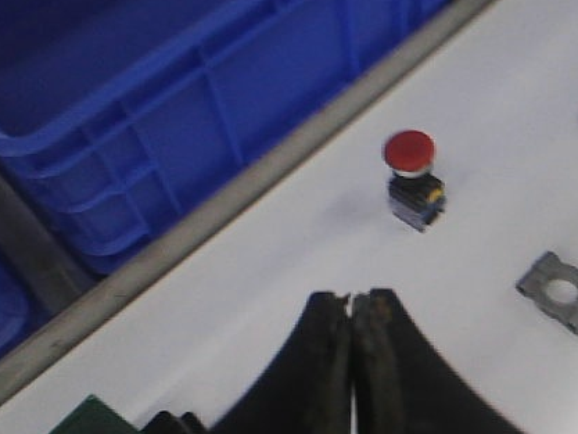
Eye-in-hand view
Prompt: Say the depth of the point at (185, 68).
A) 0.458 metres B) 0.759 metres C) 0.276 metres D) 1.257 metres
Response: A) 0.458 metres

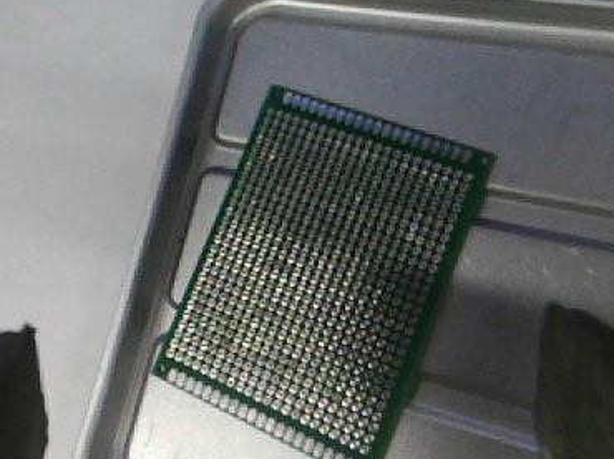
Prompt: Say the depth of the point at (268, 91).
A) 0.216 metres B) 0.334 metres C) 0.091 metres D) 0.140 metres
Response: A) 0.216 metres

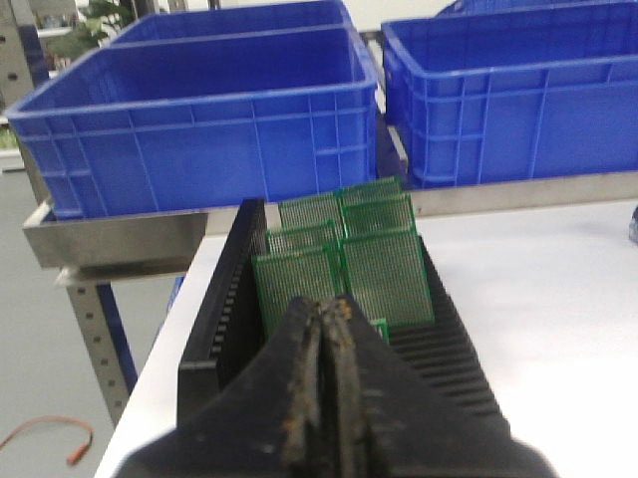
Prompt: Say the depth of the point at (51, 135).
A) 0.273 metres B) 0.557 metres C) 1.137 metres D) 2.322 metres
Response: B) 0.557 metres

